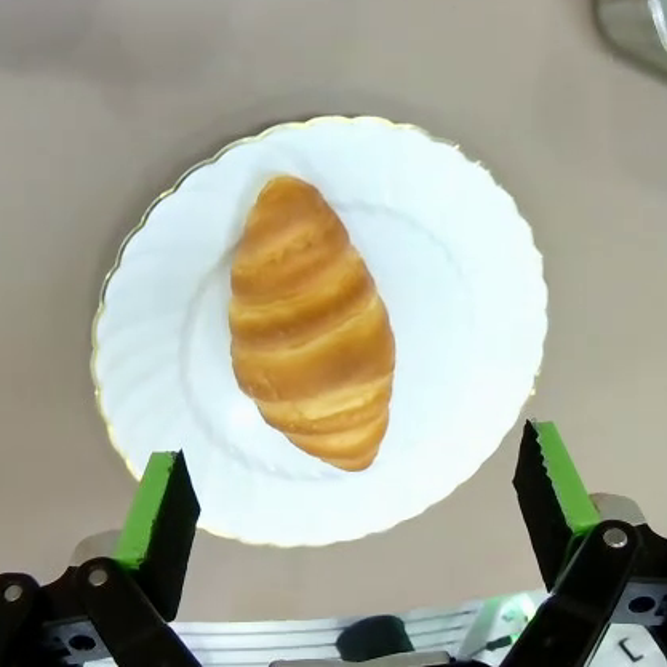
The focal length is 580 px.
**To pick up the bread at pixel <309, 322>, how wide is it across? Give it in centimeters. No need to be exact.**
7

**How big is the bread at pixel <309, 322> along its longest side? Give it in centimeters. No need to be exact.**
12

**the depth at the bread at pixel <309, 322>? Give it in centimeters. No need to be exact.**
22

